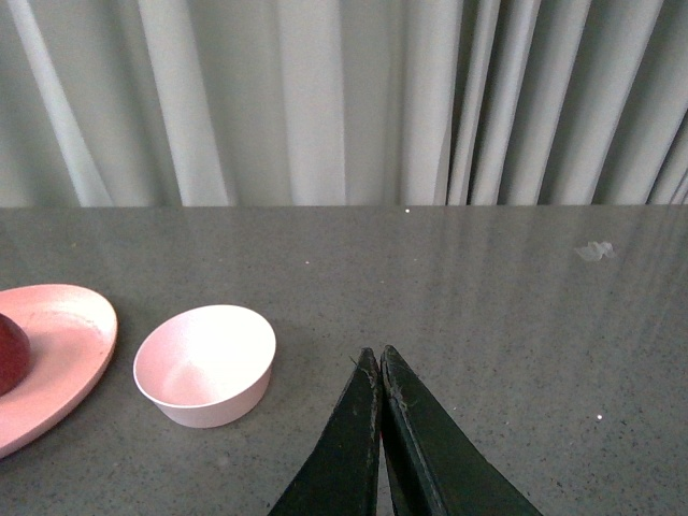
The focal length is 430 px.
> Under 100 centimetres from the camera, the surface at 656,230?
yes
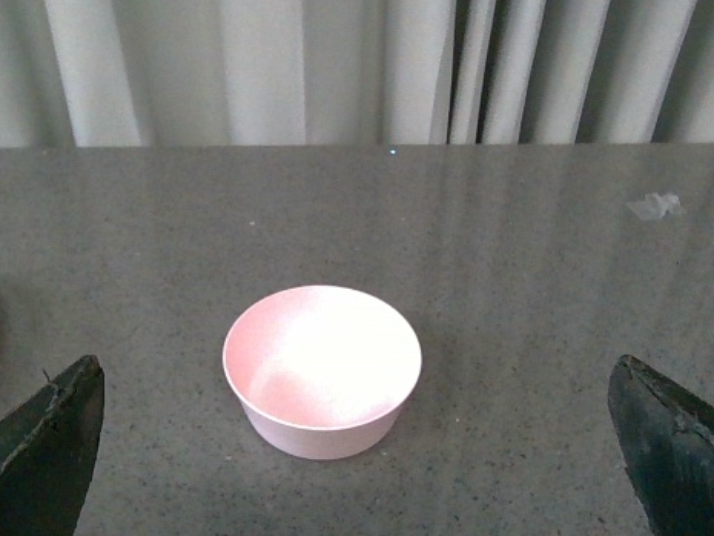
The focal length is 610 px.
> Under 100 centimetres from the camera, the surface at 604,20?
yes
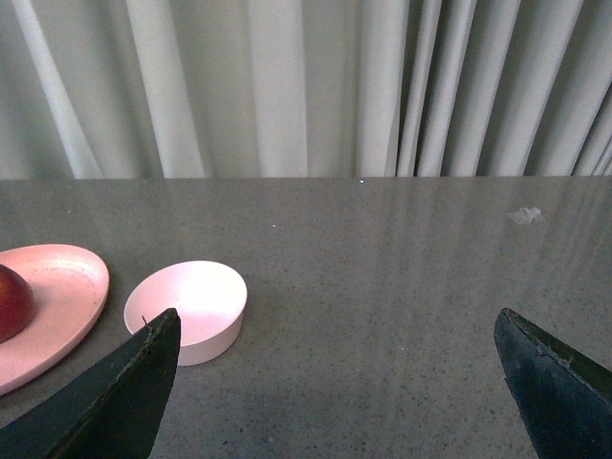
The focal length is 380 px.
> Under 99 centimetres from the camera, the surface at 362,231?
yes
